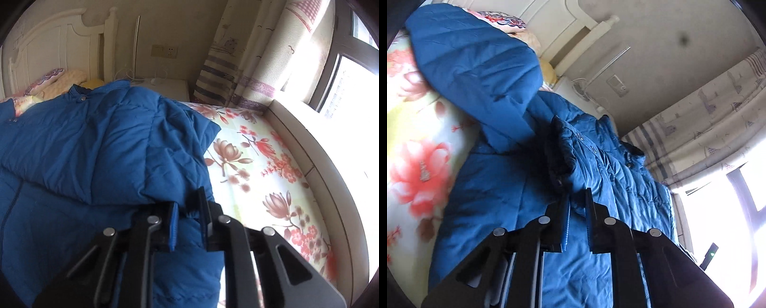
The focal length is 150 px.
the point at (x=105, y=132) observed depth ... 149 millimetres
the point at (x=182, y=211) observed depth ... 118 millimetres
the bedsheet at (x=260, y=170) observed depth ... 226 millimetres
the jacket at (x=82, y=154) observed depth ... 131 millimetres
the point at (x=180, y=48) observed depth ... 790 millimetres
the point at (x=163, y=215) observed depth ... 84 millimetres
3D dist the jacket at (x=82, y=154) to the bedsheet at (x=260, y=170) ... 256 millimetres
